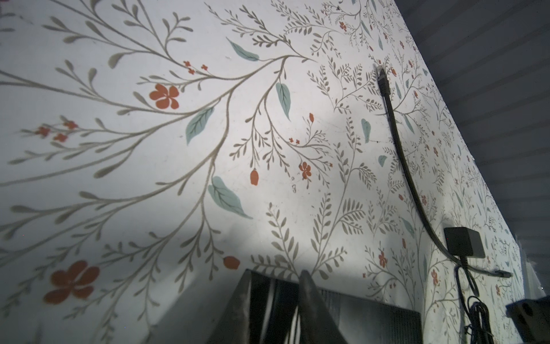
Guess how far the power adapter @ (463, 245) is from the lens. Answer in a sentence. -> The power adapter @ (463, 245) lies at roughly 25.8 centimeters from the camera.
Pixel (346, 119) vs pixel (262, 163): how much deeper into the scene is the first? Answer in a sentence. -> From the viewpoint, pixel (346, 119) is farther than pixel (262, 163) by approximately 7.3 centimeters.
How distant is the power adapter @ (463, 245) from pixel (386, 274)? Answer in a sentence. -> The real-world distance between pixel (386, 274) and the power adapter @ (463, 245) is approximately 16.6 centimeters.
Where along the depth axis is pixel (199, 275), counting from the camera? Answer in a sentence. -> From where the picture was taken, pixel (199, 275) is about 9.9 centimeters away.
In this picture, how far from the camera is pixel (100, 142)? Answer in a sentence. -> The z-distance from the camera to pixel (100, 142) is 9.0 centimeters.
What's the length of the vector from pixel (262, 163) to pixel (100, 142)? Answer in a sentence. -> Taking depth into account, pixel (262, 163) and pixel (100, 142) are 8.7 centimeters apart.
